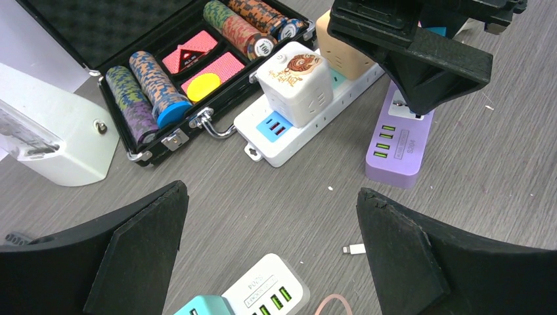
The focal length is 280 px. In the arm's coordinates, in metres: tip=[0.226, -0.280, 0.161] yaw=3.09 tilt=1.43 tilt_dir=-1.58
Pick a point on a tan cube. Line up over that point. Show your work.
Tan cube: at (349, 62)
Where the gripper would land: (318, 256)
Gap right in the picture: about 0.056 m
Gap up in the picture: about 0.178 m
Picture right, in the arm's axes = (cos(yaw), sin(yaw)) = (cos(3.09), sin(3.09)) = (-0.999, 0.052)
Picture up, in the arm's axes = (-sin(yaw), cos(yaw)) = (-0.052, -0.999)
Move = gap right * picture right + gap up * picture up = 0.056 * (-0.999, 0.052) + 0.178 * (-0.052, -0.999) = (-0.065, -0.175) m
Target = tip + move = (0.226, -0.280) + (-0.065, -0.175) = (0.161, -0.455) m
Distance to move = sqrt((-0.065)^2 + (-0.175)^2) = 0.187 m
Lined up already (within 0.02 m)? 0.187 >= 0.02, so no
